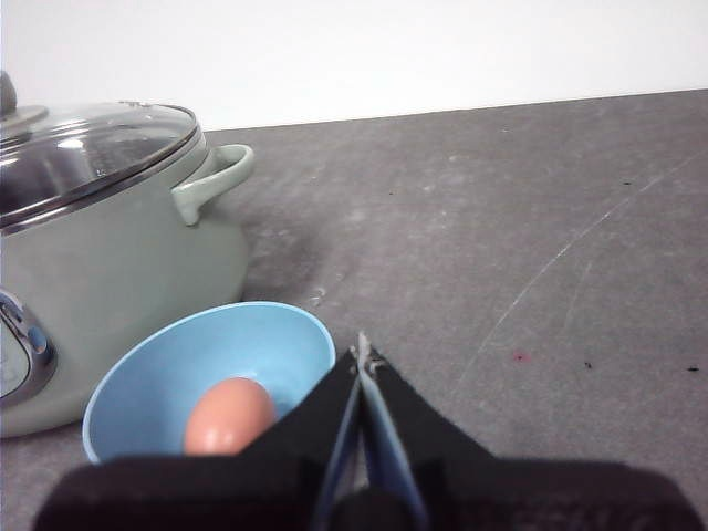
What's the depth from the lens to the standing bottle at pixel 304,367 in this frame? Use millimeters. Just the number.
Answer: Not in the image.
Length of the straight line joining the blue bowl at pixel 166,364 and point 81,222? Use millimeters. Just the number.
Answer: 88
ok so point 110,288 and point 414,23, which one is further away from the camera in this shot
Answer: point 414,23
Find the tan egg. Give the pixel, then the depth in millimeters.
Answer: 229,416, 245 millimetres
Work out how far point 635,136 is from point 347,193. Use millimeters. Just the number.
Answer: 323
